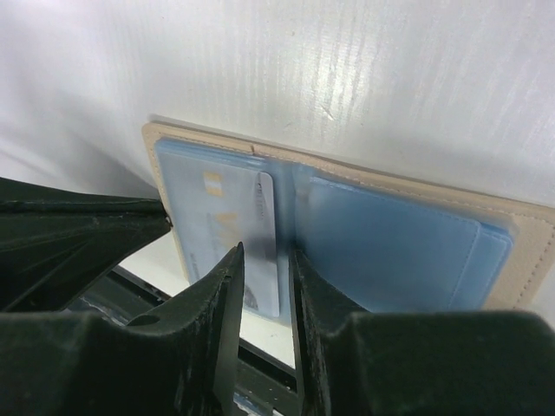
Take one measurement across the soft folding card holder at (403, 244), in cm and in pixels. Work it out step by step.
Real span ≈ 15.2 cm
Edges: (167, 208), (534, 291)
Apparent span = √((534 − 167)² + (291 − 208)²) = 376 px
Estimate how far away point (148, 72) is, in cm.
13.8
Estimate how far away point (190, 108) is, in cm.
13.7
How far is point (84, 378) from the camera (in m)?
0.035
